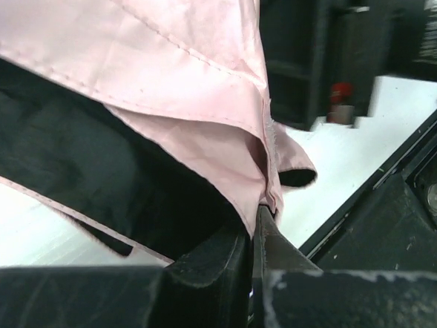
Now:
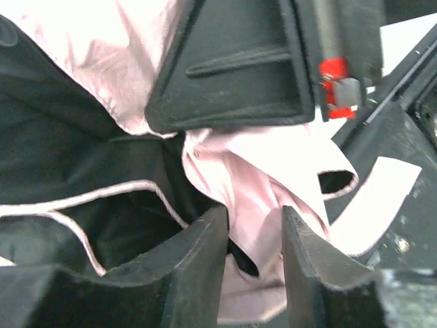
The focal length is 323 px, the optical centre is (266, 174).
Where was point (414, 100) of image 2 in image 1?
[413, 173]
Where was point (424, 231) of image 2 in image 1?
hidden
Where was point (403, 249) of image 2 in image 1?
hidden
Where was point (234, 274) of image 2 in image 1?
hidden
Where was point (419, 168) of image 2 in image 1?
[413, 227]
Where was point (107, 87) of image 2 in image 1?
[213, 167]
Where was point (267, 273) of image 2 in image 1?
hidden
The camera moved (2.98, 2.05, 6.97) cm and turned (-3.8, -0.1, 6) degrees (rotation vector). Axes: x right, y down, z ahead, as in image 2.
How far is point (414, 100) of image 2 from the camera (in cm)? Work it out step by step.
Same point in image 1: (413, 173)
Lens distortion: small
Without the rotation = (413, 173) rotated by (3.8, 0.1, -6) degrees = (412, 136)
Parallax in y = 136 − 100 = 36 px
Pixels from centre = 136 − 174 = -38 px
Depth = (focal length × move down − pixels from centre × move ahead) ÷ parallax = (323 × 2.05 − (-38) × 6.97) ÷ 36 = (662.15 − (-264.86)) ÷ 36 = 927.01 ÷ 36 = 25.8 cm
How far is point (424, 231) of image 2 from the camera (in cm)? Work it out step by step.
Same point in image 1: hidden, so can't triangulate
Depth ≈ 25.3 cm
